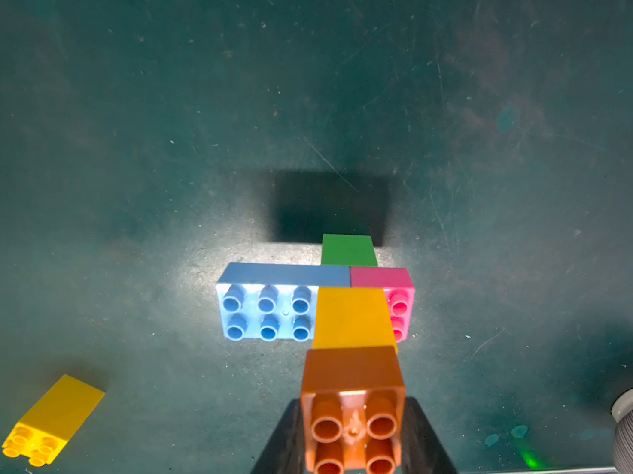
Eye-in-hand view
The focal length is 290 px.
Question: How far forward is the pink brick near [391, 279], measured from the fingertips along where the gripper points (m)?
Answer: 0.058

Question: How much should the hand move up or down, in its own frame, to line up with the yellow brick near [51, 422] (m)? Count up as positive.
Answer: -0.108

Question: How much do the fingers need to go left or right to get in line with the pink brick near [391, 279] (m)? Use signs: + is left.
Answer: -0.022

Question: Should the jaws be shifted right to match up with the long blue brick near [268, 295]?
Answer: Nope

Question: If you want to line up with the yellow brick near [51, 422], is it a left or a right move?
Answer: left

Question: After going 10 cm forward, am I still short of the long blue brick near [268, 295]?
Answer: Nope

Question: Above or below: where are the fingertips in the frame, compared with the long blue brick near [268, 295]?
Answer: Below

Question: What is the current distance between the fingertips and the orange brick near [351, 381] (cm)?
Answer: 1.6

